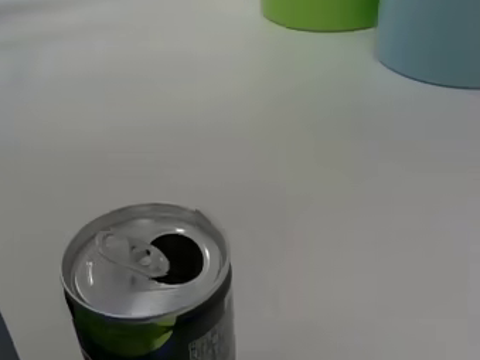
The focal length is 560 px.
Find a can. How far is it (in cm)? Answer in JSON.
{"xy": [152, 342], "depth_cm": 15.8}
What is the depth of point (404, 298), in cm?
28.1
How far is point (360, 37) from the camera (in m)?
0.55
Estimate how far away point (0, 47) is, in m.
0.61
